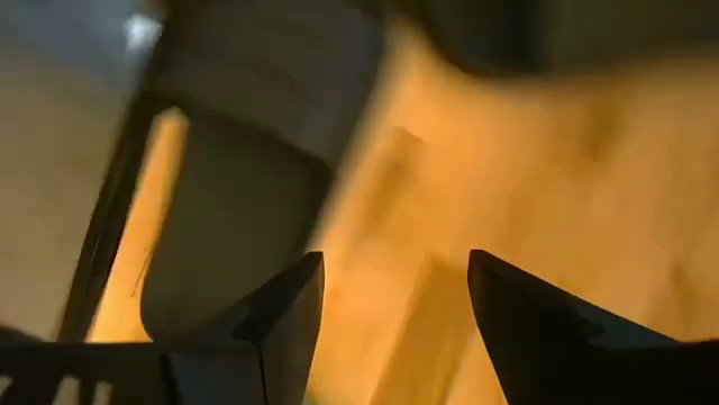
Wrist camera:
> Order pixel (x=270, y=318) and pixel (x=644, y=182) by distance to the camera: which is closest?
Pixel (x=270, y=318).
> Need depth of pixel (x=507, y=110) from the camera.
21.6 cm.
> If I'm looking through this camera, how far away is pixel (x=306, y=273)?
8.8 cm.
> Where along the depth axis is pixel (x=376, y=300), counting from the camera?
22.2 cm.
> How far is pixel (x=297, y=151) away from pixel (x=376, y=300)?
10.3 cm.
